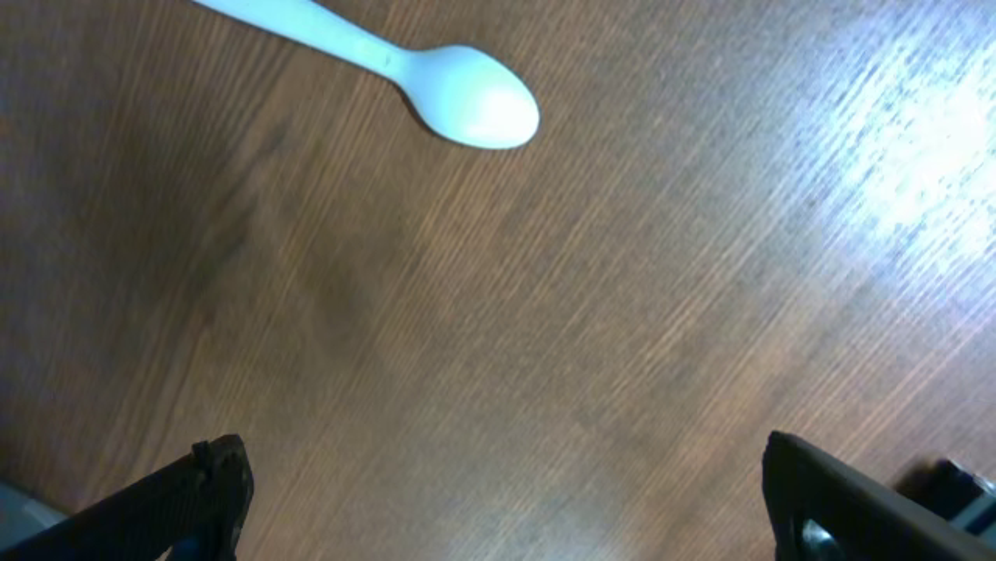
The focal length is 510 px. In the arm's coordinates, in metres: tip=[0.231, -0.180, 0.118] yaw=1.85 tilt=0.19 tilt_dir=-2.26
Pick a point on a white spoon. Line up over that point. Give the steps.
White spoon: at (472, 98)
Where the gripper would land: (528, 280)
Offset right in the picture ~ -0.023 m
Offset up in the picture ~ 0.073 m
Picture right, in the arm's axes = (cos(yaw), sin(yaw)) = (cos(1.85), sin(1.85)) = (-0.276, 0.961)
Picture up, in the arm's axes = (-sin(yaw), cos(yaw)) = (-0.961, -0.276)
Move = offset right * picture right + offset up * picture up = -0.023 * (-0.276, 0.961) + 0.073 * (-0.961, -0.276) = (-0.064, -0.042) m
New position = tip + move = (0.231, -0.180) + (-0.064, -0.042) = (0.167, -0.222) m
Distance to move = sqrt((-0.064)**2 + (-0.042)**2) = 0.077 m
Lined up before moving (within 0.02 m)? 0.077 >= 0.02, so no
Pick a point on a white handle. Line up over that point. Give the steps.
White handle: at (313, 28)
Where the gripper would land: (528, 280)
Offset right in the picture ~ -0.085 m
Offset up in the picture ~ 0.100 m
Picture right, in the arm's axes = (cos(yaw), sin(yaw)) = (cos(1.85), sin(1.85)) = (-0.276, 0.961)
Picture up, in the arm's axes = (-sin(yaw), cos(yaw)) = (-0.961, -0.276)
Move = offset right * picture right + offset up * picture up = -0.085 * (-0.276, 0.961) + 0.100 * (-0.961, -0.276) = (-0.073, -0.109) m
New position = tip + move = (0.231, -0.180) + (-0.073, -0.109) = (0.158, -0.289) m
Distance to move = sqrt((-0.073)**2 + (-0.109)**2) = 0.131 m
Lined up before moving (within 0.02 m)? 0.131 >= 0.02, so no
